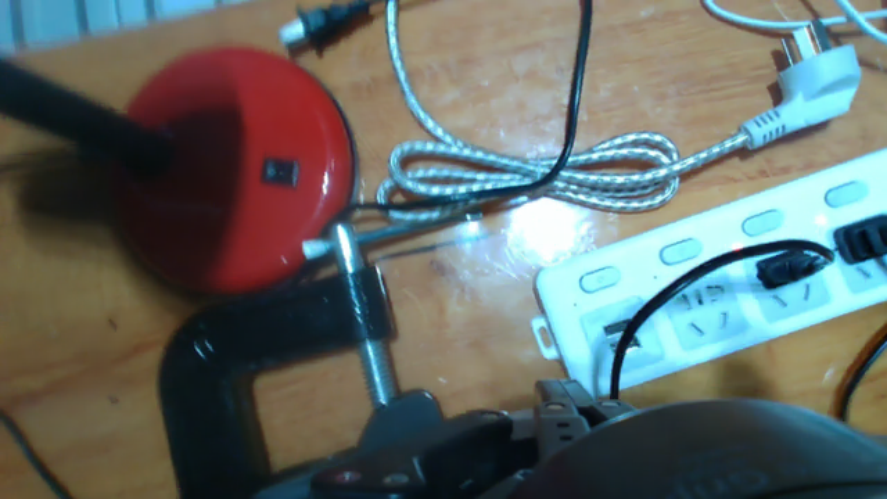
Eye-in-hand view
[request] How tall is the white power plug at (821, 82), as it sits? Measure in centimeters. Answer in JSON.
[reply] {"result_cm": 3.4}
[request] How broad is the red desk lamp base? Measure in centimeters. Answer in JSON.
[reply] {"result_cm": 13.3}
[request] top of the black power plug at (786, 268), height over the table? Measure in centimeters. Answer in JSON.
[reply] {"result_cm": 4.7}
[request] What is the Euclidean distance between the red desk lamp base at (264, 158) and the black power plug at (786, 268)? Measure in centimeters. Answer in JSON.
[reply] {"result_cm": 27.4}
